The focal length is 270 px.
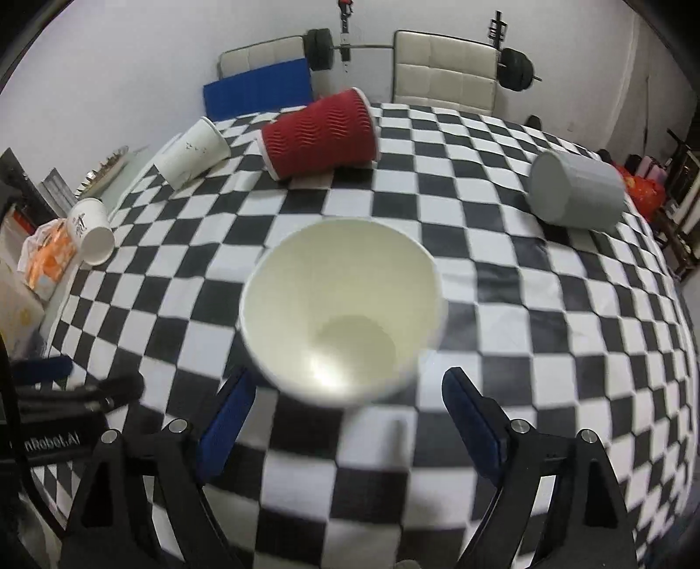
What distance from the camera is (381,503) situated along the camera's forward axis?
0.127 meters

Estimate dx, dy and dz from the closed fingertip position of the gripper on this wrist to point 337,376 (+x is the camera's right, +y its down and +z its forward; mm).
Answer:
(-8, 14, 40)

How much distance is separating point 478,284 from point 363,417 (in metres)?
0.132

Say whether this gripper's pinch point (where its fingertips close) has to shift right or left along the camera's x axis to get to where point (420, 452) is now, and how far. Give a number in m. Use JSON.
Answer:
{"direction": "right", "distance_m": 0.043}

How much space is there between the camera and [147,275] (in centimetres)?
22.6

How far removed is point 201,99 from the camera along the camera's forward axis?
30.14 inches

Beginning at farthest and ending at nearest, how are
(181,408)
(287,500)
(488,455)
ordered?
(181,408) → (287,500) → (488,455)

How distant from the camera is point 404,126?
1.081 ft

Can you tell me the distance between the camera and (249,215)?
0.823 ft

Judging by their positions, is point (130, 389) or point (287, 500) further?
point (287, 500)

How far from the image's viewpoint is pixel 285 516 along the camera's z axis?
124 mm

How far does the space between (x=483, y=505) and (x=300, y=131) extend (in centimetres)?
33.5

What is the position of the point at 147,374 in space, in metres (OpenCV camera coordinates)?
(-0.168, 0.064, 0.174)

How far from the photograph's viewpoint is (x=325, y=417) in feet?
0.513

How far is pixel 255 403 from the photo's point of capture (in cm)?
16.2

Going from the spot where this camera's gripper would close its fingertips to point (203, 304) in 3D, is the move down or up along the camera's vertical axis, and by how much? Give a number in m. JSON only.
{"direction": "up", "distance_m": 0.030}

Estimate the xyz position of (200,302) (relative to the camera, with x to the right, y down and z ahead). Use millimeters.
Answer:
(-125, 4, 204)

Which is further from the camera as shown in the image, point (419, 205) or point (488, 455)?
point (419, 205)

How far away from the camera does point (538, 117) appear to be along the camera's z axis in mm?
1541

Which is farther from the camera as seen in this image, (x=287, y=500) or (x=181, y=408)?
(x=181, y=408)

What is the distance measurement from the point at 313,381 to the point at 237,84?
118.4 centimetres

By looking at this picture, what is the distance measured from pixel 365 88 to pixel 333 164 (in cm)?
205.0

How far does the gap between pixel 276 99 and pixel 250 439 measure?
1164 millimetres

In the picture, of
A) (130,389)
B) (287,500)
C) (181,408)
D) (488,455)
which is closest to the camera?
(488,455)

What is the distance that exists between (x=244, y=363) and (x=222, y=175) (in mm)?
254

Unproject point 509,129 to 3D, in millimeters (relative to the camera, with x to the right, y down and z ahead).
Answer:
(281, -291, 338)

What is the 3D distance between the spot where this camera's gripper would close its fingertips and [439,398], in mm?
69
